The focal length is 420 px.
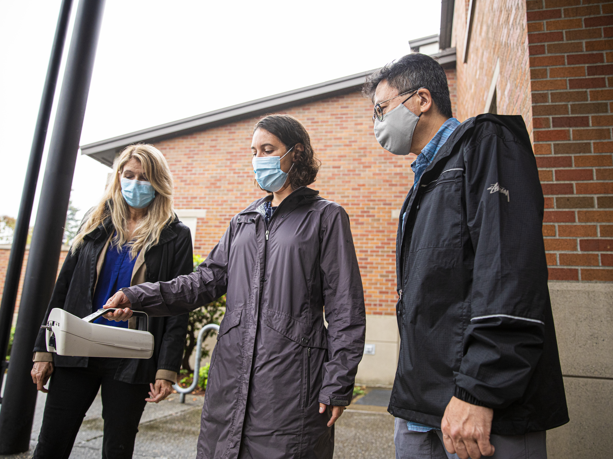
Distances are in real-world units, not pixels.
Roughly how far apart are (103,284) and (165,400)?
157 inches

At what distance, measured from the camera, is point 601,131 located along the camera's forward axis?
237cm

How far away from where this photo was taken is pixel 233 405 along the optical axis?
1720mm

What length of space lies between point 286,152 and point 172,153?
747cm

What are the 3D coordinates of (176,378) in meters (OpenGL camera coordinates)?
(-0.67, -0.77, -2.18)

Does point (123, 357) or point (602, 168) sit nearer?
point (123, 357)

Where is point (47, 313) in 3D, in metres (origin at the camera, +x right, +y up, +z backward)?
(-1.49, -0.48, -2.45)

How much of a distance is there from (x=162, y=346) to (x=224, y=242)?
63 cm

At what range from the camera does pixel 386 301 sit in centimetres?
728

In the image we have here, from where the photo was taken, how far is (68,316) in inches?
63.5

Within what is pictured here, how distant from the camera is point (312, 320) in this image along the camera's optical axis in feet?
5.85

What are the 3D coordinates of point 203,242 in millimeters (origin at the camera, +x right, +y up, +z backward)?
(-2031, -266, -8376)

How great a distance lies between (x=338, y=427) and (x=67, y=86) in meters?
4.02

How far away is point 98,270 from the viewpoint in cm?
228

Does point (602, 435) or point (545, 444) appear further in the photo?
point (602, 435)

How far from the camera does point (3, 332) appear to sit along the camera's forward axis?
3.43 m

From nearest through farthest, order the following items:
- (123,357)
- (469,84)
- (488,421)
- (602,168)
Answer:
(488,421), (123,357), (602,168), (469,84)

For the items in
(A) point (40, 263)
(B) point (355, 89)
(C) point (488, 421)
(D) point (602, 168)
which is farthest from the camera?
(B) point (355, 89)

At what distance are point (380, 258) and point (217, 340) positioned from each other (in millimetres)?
5823

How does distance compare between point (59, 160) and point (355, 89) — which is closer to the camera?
point (59, 160)

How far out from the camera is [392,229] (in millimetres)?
7528

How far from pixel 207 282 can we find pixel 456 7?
7.96m

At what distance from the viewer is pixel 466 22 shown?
19.2 feet
